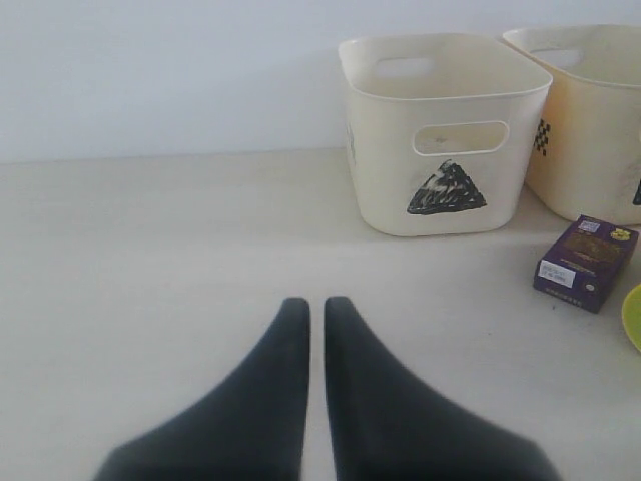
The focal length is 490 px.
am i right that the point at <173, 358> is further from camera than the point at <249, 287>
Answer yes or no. No.
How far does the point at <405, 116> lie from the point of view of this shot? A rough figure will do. I'd say 41 centimeters.
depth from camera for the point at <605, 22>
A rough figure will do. Close to 61 centimeters.
